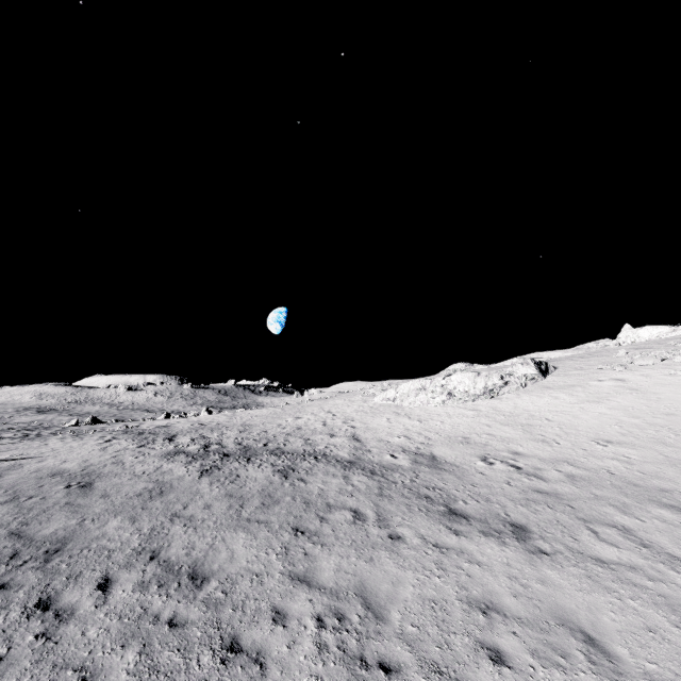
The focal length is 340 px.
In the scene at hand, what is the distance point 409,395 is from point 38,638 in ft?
89.0

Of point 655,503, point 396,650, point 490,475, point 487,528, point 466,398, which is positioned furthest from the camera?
point 466,398

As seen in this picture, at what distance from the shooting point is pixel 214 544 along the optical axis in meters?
9.41

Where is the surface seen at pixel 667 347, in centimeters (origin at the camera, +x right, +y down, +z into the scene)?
(2829, 60, 2944)

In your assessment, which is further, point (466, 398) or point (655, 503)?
point (466, 398)

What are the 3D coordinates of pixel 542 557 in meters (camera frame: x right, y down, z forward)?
(5.38, 5.78, 9.09)

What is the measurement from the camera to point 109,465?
16859mm

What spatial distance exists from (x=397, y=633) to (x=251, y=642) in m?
2.77

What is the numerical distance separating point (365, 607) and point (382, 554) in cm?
193

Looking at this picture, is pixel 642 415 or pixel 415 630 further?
pixel 642 415

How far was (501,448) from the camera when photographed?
17.7 meters

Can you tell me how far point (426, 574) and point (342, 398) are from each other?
108 ft

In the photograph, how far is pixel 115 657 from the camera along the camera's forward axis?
5883 millimetres

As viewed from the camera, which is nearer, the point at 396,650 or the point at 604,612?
the point at 396,650

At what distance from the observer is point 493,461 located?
16156mm

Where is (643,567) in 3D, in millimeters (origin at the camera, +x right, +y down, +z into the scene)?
(7606, 5708, 8555)

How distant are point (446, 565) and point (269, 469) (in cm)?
949

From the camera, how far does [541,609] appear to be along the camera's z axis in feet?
23.9

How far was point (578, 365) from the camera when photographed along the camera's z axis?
30000mm

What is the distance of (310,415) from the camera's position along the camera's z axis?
33.1 m

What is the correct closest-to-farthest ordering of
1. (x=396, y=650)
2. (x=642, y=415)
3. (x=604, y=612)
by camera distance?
(x=396, y=650)
(x=604, y=612)
(x=642, y=415)

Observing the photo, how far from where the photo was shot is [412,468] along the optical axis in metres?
15.7

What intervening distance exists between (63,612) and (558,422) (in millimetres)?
22809
